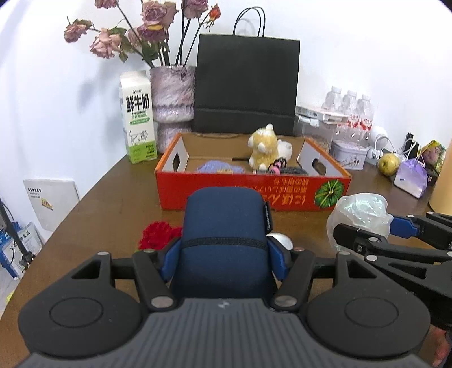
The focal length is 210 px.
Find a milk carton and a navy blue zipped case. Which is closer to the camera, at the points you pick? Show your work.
Milk carton: pixel (138, 116), depth ≈ 46.1 cm
Navy blue zipped case: pixel (226, 226), depth ≈ 14.0 cm
Compare the depths: 14.0 < 46.1
Answer: navy blue zipped case
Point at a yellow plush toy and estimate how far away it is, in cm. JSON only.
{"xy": [263, 146], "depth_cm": 41.1}
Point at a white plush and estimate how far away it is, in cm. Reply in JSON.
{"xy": [284, 149], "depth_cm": 46.7}
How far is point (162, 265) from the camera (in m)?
0.102
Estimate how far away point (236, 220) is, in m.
0.144
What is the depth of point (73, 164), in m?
0.696
